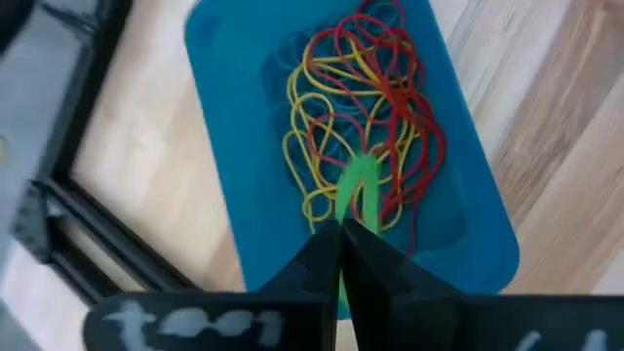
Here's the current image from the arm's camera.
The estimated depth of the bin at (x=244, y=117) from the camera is 0.216 metres.
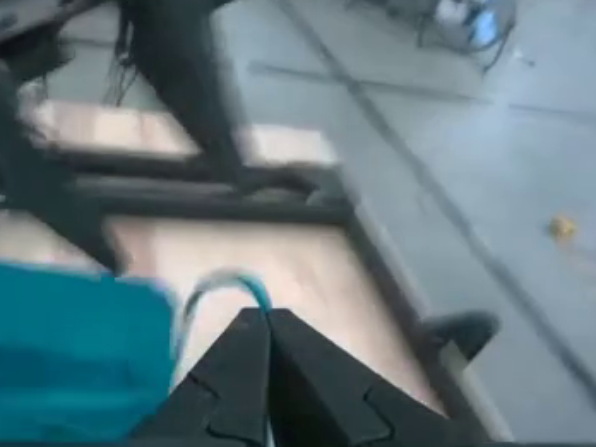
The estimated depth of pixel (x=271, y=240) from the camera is 0.504 metres.
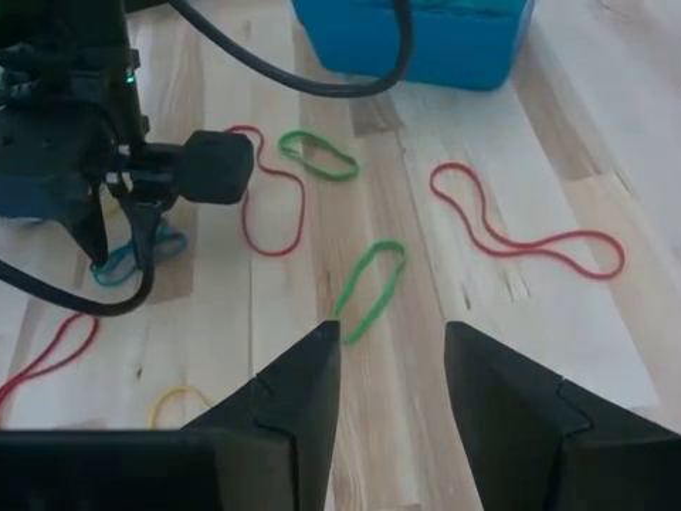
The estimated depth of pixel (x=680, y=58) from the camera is 0.346 metres.
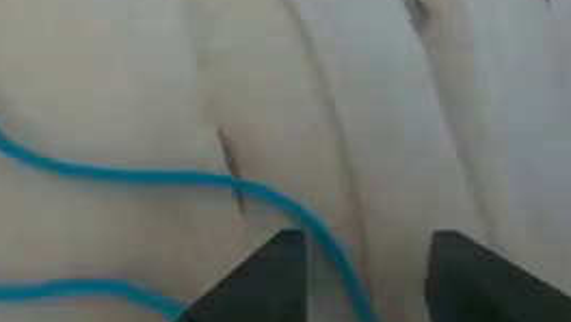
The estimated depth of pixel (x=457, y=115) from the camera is 0.105 metres.
